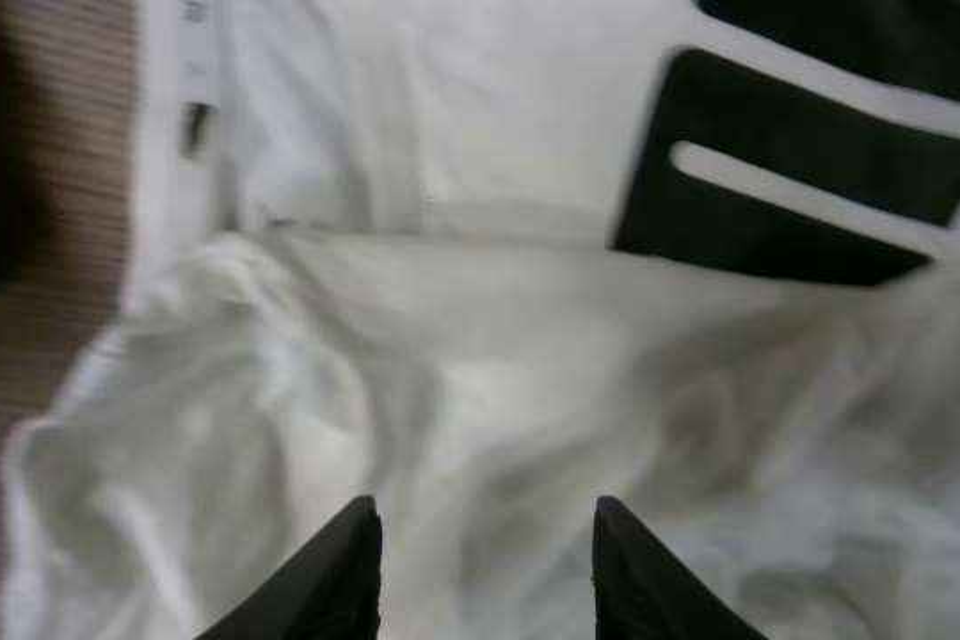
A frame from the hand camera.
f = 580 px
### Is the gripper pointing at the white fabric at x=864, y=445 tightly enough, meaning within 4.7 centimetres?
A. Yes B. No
B

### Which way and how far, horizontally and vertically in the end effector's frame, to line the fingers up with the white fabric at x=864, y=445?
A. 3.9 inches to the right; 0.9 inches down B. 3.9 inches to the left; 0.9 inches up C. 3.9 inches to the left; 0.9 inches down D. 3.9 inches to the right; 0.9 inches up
A

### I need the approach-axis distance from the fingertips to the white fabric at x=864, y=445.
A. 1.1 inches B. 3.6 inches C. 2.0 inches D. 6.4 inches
C

